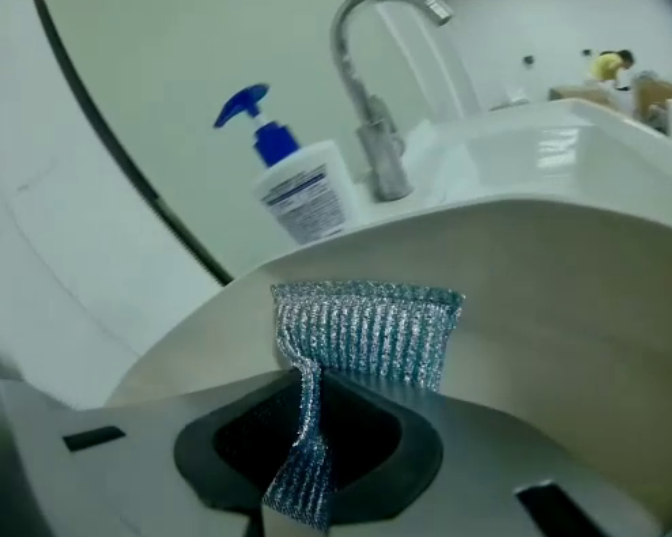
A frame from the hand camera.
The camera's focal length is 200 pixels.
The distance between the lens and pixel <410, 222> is 8.5 centimeters.
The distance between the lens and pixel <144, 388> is 9.9 centimeters.
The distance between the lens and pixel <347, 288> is 10.9 centimeters.
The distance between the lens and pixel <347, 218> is 14.9 centimeters.
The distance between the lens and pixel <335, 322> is 10.5 centimeters.
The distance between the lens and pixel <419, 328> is 9.8 centimeters.
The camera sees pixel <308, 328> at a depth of 10.7 centimeters.
